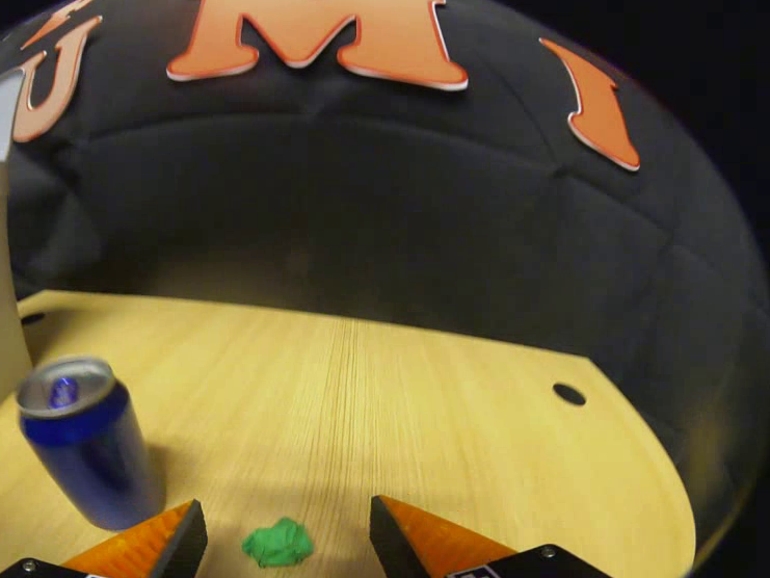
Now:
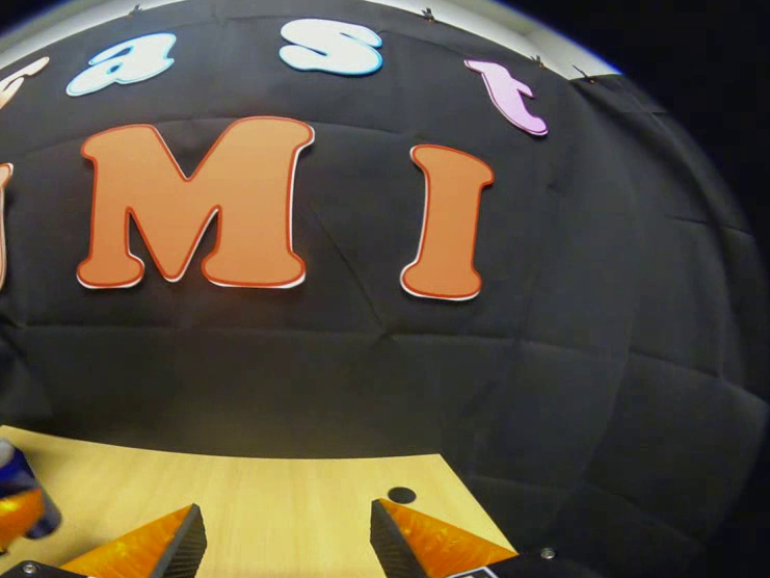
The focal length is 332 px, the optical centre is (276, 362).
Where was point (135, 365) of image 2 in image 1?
[235, 168]
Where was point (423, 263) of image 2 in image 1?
[586, 116]
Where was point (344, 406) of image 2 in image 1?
[510, 256]
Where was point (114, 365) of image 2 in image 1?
[204, 171]
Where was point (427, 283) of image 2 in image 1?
[594, 136]
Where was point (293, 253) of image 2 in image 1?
[450, 61]
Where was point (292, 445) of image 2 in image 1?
[437, 303]
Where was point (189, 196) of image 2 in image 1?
[320, 7]
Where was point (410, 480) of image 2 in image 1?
[573, 379]
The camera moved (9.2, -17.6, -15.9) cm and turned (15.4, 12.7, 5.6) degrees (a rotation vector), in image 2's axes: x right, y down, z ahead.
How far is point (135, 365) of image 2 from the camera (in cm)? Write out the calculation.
In image 1: (235, 168)
Lens distortion: too large to triangulate
Depth by eye ≈ 55.6 cm
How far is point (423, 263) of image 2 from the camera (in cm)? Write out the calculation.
In image 1: (586, 116)
Lens distortion: too large to triangulate
Depth by eye ≈ 49.2 cm
